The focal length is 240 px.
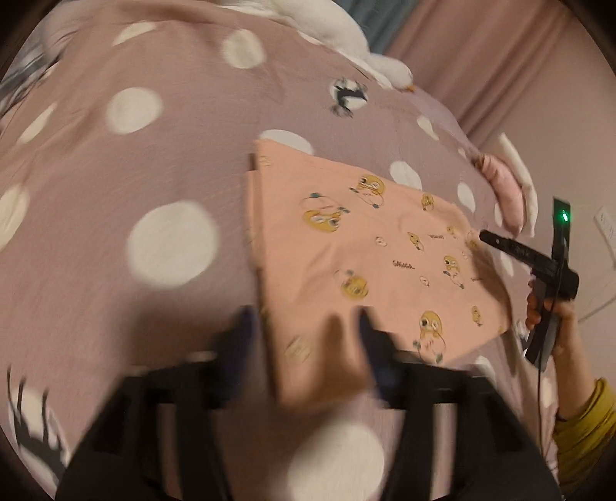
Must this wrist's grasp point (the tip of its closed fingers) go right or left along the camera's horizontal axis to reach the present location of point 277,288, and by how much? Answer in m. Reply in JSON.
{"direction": "left", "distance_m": 0.021}

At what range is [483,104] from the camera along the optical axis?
36.63 inches

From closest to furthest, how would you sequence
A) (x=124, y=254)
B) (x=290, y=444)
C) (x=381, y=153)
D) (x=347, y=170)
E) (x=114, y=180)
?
(x=290, y=444), (x=124, y=254), (x=114, y=180), (x=347, y=170), (x=381, y=153)

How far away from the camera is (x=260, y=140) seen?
24.3 centimetres

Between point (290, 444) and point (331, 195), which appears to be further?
point (331, 195)

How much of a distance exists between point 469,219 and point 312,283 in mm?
412

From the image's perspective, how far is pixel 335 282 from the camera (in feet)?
0.555

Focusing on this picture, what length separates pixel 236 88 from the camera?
10.11 inches

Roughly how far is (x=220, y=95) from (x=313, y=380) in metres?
0.330

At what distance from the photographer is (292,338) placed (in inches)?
5.50

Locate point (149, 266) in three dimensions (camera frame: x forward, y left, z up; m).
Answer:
(0.136, 0.110, -0.010)

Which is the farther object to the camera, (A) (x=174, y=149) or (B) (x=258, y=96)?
(B) (x=258, y=96)

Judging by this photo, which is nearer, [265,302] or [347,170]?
[265,302]

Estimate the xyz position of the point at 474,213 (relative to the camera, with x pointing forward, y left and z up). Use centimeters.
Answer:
(42.2, -36.4, 8.5)

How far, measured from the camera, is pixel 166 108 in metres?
0.205

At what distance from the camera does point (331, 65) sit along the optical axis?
332mm

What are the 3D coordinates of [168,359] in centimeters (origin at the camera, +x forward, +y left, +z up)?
(11.2, 8.3, -6.4)

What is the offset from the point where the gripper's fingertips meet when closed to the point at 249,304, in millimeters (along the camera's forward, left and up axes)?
(23, 40, 0)

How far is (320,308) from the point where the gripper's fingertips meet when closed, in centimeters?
2.5

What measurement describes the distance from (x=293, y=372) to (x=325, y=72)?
17.22 inches

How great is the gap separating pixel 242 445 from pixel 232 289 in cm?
10.4

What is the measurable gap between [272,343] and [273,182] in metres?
0.139

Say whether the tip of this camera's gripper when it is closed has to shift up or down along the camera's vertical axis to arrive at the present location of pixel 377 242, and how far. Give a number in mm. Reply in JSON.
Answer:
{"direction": "up", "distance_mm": 44}

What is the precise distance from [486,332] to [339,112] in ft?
1.285

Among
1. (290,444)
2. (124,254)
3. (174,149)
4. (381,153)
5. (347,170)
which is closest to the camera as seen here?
(290,444)

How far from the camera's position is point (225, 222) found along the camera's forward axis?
0.181 m

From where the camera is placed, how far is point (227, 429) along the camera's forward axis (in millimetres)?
102
